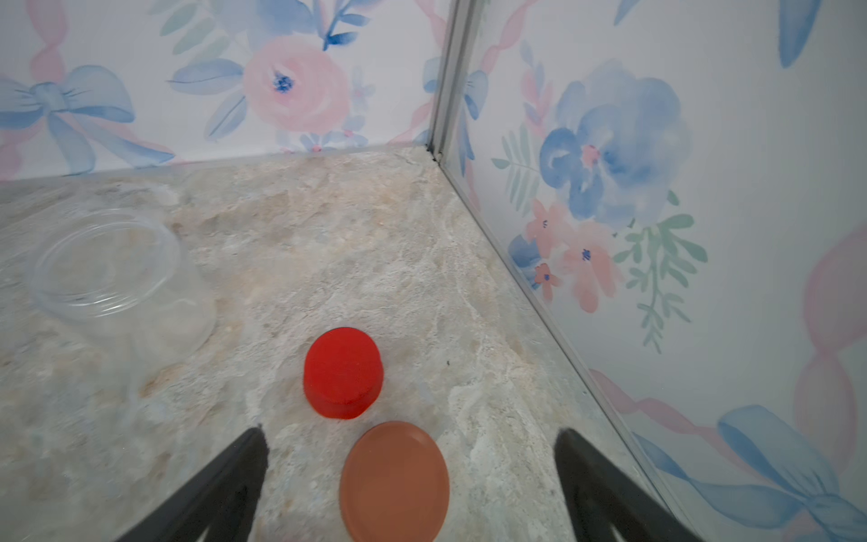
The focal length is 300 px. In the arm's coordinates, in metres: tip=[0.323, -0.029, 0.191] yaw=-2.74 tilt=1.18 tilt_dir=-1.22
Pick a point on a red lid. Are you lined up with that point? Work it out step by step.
Red lid: at (342, 371)
Spot straight below the gripper: (386, 504)
Gap right in the image ≈ -0.044 m
Gap up in the image ≈ 0.084 m
Image right, in the arm's axes = (cos(yaw), sin(yaw)) = (cos(-2.74), sin(-2.74)) = (-0.920, -0.391)
Image up, in the arm's axes = (-sin(yaw), cos(yaw)) = (0.391, -0.920)
Move = gap right × image right + gap up × image up = -0.044 × (-0.920, -0.391) + 0.084 × (0.391, -0.920) = (0.073, -0.060) m
Goal = tip + move = (0.323, -0.029) + (0.073, -0.060) = (0.396, -0.089) m
Distance to move = √(0.073² + (-0.060)²) = 0.094 m
Lined up (within 0.02 m)? 0.094 ≥ 0.02, so no
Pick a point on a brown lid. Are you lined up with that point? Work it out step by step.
Brown lid: at (394, 478)
Spot straight below the gripper: (386, 504)
Gap right in the image ≈ 0.005 m
Gap up in the image ≈ 0.015 m
Image right, in the arm's axes = (cos(yaw), sin(yaw)) = (cos(-2.74), sin(-2.74)) = (-0.920, -0.391)
Image up, in the arm's axes = (-sin(yaw), cos(yaw)) = (0.391, -0.920)
Move = gap right × image right + gap up × image up = 0.005 × (-0.920, -0.391) + 0.015 × (0.391, -0.920) = (0.001, -0.016) m
Goal = tip + move = (0.323, -0.029) + (0.001, -0.016) = (0.324, -0.045) m
Distance to move = √(0.001² + (-0.016)²) = 0.016 m
Lined up (within 0.02 m)? 0.016 < 0.02, so yes
